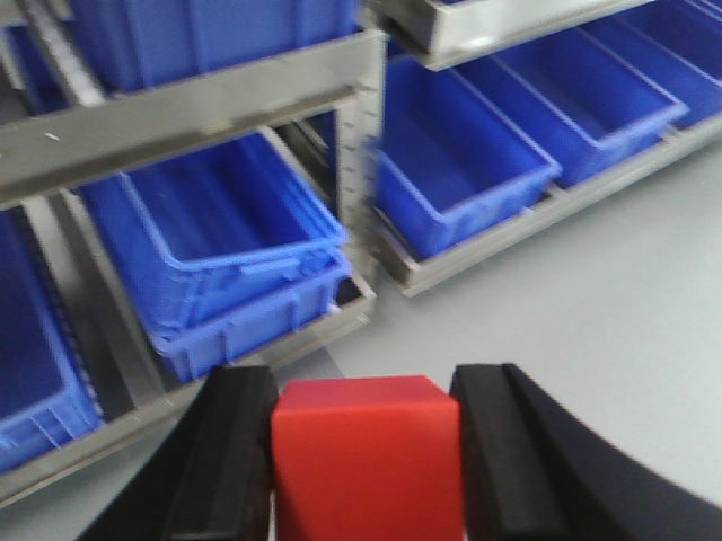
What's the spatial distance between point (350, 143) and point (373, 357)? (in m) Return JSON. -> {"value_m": 0.51}
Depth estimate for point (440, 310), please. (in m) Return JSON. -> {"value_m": 1.39}
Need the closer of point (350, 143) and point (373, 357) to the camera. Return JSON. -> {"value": "point (350, 143)"}
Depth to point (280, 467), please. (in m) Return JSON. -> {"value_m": 0.10}
